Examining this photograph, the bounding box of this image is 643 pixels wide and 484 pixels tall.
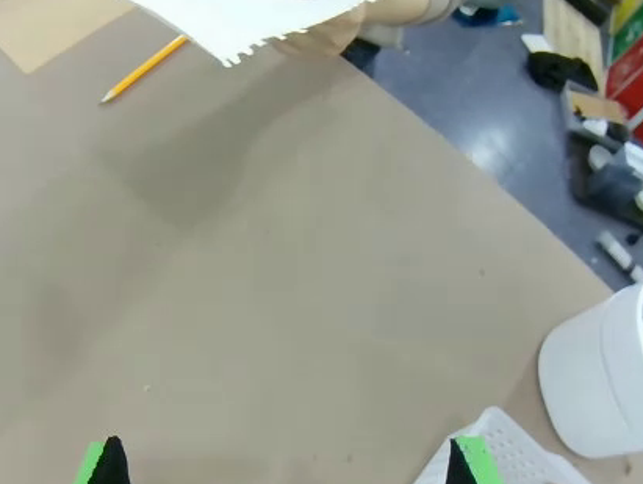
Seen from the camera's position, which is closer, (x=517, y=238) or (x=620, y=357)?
(x=620, y=357)

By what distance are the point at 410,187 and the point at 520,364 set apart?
189 millimetres

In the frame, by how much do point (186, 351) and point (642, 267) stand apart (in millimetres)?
1783

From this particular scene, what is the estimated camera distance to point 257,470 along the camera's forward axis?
15.28 inches

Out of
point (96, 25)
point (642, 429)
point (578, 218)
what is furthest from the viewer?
point (578, 218)

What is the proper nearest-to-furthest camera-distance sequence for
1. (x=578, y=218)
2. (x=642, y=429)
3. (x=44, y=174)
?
(x=642, y=429)
(x=44, y=174)
(x=578, y=218)

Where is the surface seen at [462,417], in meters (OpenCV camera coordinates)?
(0.117, 0.142, 0.441)

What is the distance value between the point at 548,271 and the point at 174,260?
347mm

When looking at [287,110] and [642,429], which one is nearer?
[642,429]

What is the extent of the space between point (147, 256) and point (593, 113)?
1.872m

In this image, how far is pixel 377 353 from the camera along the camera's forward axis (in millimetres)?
448

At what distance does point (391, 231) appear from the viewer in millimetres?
498

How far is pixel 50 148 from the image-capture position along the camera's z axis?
1.493ft

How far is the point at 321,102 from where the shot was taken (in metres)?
0.540

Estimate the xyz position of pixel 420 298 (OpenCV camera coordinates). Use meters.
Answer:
(0.084, 0.047, 0.477)

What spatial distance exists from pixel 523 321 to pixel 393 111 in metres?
0.238

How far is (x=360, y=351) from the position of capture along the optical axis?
1.460ft

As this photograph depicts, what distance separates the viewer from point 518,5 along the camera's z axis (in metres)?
2.153

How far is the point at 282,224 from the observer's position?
0.475 metres

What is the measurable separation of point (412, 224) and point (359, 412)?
0.176m

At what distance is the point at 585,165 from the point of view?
1.845m

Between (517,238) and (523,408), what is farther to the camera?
(517,238)

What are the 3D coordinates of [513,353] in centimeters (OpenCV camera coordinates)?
(17.1, 9.6, 47.7)
